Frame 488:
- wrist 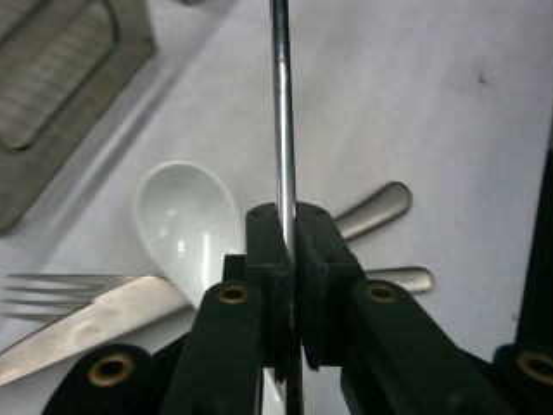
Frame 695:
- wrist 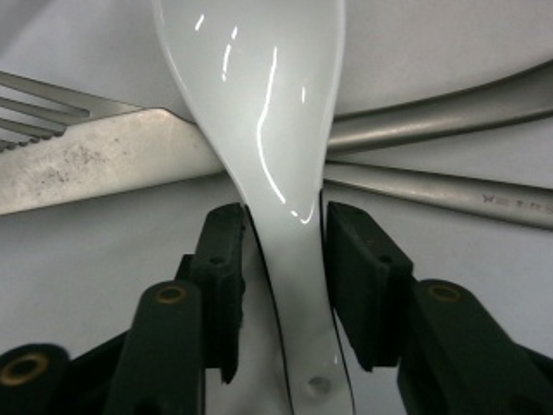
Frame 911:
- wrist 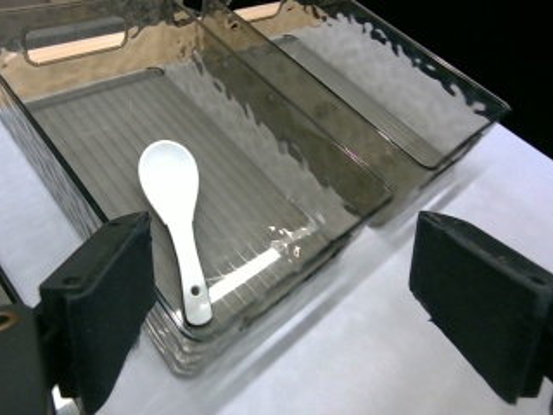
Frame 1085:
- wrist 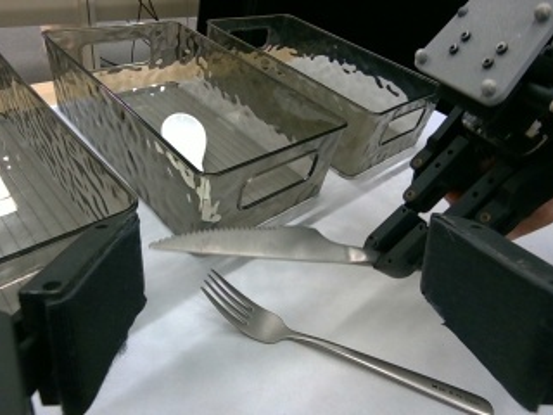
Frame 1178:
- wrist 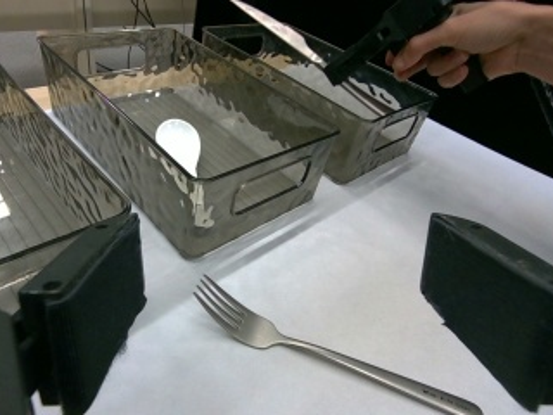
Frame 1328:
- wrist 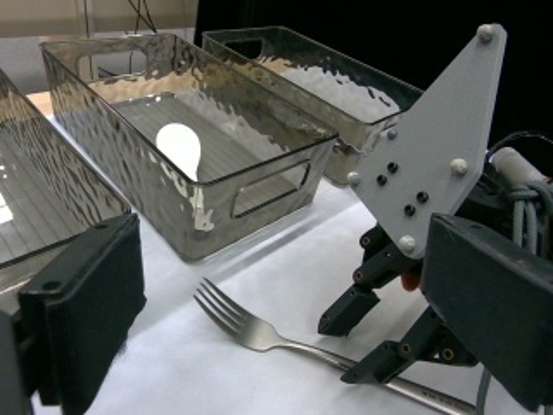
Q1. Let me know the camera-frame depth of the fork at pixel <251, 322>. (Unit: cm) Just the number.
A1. 25.0

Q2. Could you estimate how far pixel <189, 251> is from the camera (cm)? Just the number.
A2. 27.1

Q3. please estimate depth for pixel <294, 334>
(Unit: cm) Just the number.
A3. 25.4

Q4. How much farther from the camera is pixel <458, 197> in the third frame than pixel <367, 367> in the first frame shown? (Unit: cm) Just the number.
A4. 30.1

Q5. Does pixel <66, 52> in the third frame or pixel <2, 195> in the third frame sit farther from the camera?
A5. pixel <66, 52> in the third frame

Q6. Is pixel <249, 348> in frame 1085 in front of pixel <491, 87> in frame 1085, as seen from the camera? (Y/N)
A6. N

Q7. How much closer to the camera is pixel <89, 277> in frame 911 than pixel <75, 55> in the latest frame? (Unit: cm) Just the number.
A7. 30.9

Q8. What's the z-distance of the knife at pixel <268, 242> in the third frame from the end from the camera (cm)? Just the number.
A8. 21.8

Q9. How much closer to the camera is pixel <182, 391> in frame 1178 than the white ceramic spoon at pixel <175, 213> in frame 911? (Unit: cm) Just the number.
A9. 4.7

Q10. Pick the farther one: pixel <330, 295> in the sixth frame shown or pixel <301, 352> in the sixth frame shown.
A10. pixel <330, 295> in the sixth frame shown

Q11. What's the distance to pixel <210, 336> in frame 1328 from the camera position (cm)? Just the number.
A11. 23.9

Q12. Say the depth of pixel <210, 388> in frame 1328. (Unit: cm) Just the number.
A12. 21.4

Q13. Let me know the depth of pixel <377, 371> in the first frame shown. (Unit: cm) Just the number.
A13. 6.0

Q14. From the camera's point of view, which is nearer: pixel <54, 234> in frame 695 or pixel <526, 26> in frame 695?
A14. pixel <54, 234> in frame 695

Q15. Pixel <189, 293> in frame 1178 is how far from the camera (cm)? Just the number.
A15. 25.6

